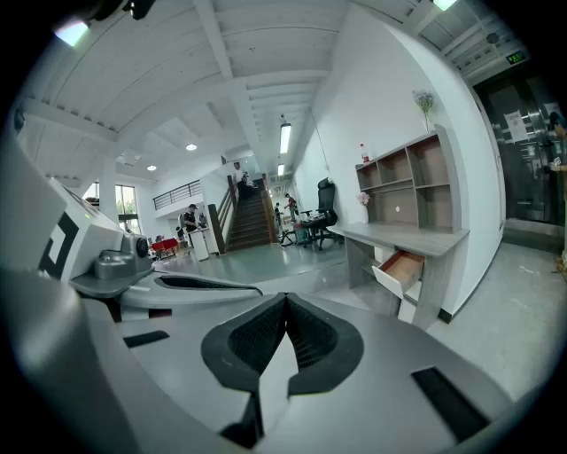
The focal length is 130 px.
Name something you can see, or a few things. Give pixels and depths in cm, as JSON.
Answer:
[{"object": "drawer", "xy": [400, 268], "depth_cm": 59.7}]

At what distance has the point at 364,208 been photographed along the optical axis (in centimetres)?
120.4

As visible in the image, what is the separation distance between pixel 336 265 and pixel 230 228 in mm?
3184

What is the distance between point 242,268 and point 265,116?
9.248 ft

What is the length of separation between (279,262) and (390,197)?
1606 millimetres

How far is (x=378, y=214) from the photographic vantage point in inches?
48.35

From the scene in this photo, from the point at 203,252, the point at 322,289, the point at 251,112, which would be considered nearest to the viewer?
the point at 322,289

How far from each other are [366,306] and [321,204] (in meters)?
1.839

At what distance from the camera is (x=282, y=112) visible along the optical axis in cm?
204.7

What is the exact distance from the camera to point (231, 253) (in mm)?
3195

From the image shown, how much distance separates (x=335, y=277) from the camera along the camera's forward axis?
1505mm

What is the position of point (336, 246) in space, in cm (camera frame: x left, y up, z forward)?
(-80.5, -23.0, 212.6)

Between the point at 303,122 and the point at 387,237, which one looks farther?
the point at 303,122

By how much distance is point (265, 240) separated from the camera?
10.870 feet

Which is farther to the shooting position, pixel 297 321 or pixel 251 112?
pixel 251 112

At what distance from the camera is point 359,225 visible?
47.88 inches

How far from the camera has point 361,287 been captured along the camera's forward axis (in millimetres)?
1349

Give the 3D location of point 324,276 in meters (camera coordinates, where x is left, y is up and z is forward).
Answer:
(-0.437, -0.518, 1.496)
